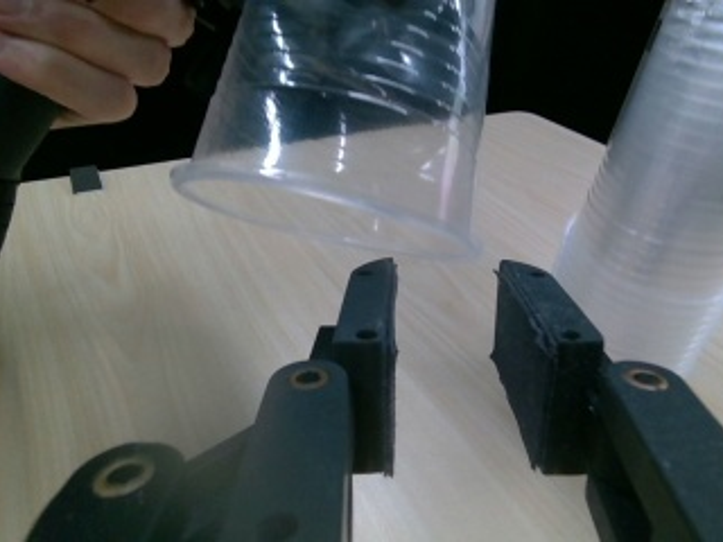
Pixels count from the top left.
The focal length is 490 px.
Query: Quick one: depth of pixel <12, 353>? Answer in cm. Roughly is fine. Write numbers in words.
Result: Twenty-seven centimetres
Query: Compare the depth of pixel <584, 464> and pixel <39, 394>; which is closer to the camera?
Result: Pixel <584, 464>
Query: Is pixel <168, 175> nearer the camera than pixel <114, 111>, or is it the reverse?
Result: Pixel <114, 111>
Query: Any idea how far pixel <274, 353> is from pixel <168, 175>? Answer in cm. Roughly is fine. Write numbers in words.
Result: Twenty-five centimetres
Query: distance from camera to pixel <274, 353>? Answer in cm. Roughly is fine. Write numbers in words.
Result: Twenty-seven centimetres
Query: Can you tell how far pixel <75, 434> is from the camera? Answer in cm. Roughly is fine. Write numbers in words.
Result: Twenty-three centimetres
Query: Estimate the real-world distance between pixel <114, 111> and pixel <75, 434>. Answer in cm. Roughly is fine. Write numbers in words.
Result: Fifteen centimetres
